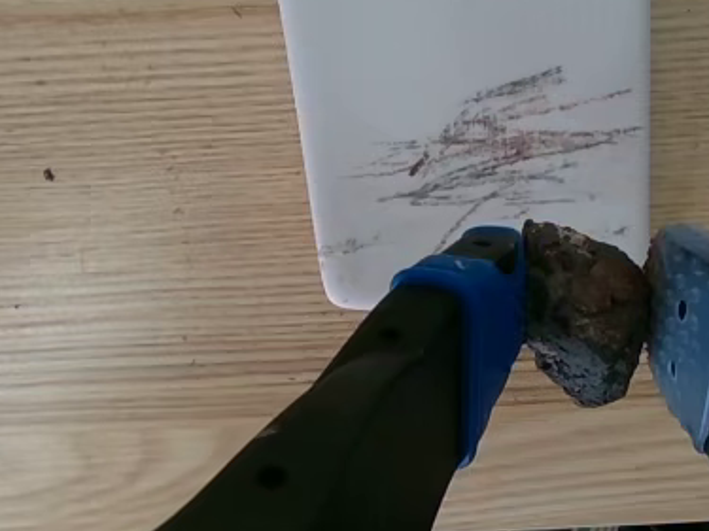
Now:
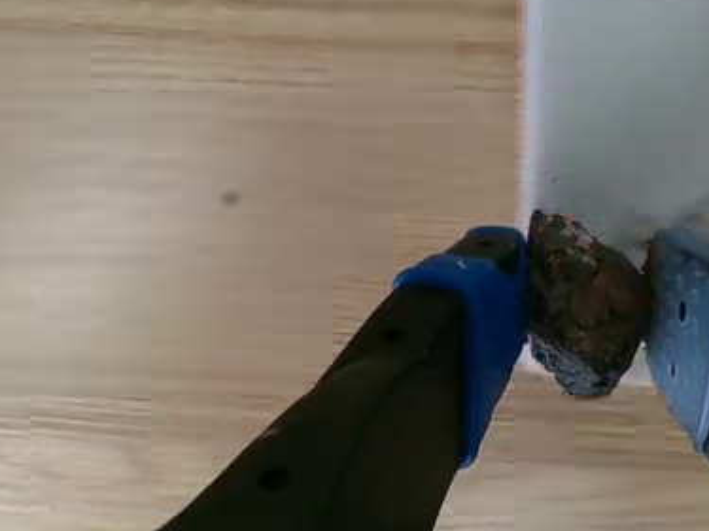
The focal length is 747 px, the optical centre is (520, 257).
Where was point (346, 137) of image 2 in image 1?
[146, 104]
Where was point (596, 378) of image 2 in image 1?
moved
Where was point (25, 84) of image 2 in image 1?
out of view
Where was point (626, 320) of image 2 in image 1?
moved
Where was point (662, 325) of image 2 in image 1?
on the gripper
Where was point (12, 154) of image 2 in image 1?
out of view
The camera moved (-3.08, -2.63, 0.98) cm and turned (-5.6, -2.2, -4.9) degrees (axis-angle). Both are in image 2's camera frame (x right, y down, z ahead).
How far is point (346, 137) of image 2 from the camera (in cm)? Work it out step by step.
In image 1: (146, 104)
Lens distortion: small
Corrected for the turn = (146, 104) rotated by (5.6, 2.2, 4.9) degrees = (189, -1)
Parallax in x = 189 - 346 = -157 px
Pixels from centre = 189 - 520 = -331 px
Depth = (focal length * move right - pixels from centre * move ahead) / parallax = (747 * (-3.08) - (-331) * 0.98) / (-157) = (-2300.76 - (-324.38)) / (-157) = -1976.38 / (-157) = 12.6 cm
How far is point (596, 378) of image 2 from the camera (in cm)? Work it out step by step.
In image 1: it moved, so can't triangulate
Depth by eye ~ 13.1 cm
